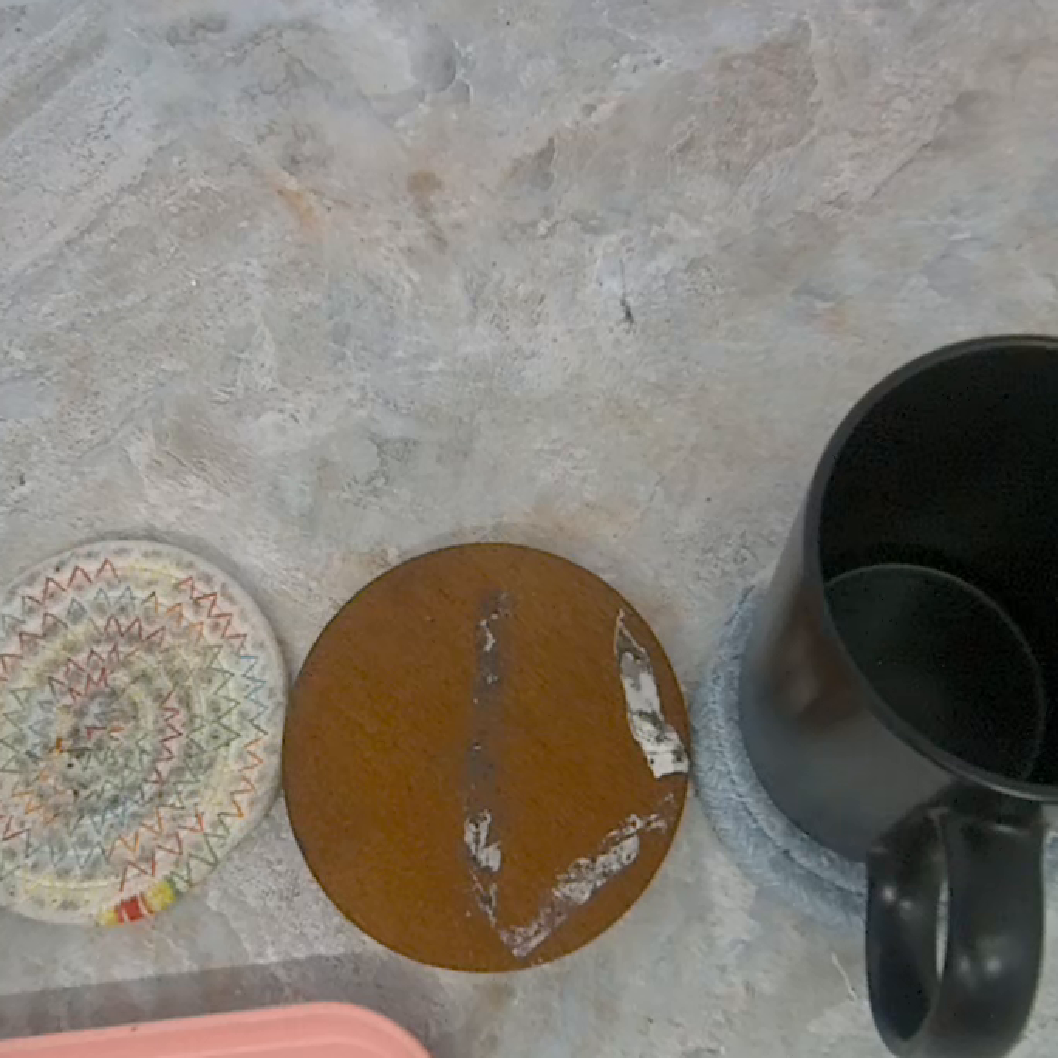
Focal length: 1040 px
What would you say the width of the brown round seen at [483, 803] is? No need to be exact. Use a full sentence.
The span of the brown round seen at [483, 803] from edge to edge is 11 centimetres.
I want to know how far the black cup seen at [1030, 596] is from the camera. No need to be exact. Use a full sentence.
The range from the camera to the black cup seen at [1030, 596] is 25 centimetres.
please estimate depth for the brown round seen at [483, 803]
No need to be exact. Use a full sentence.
The depth of the brown round seen at [483, 803] is 27 centimetres.
